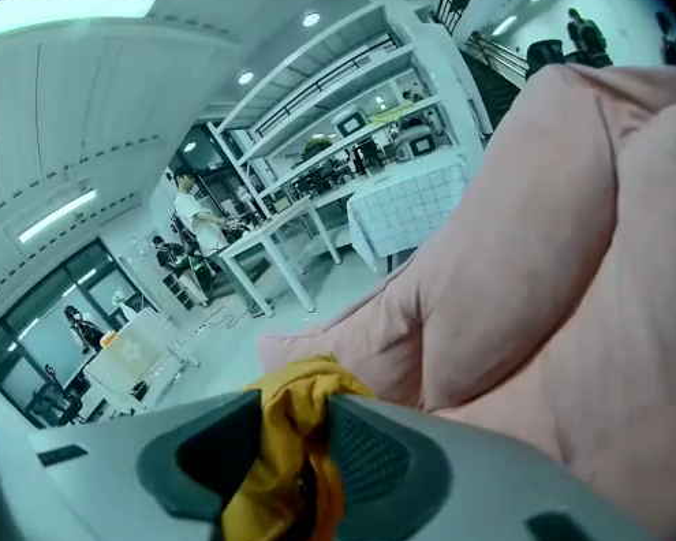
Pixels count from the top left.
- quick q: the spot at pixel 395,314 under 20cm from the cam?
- nope
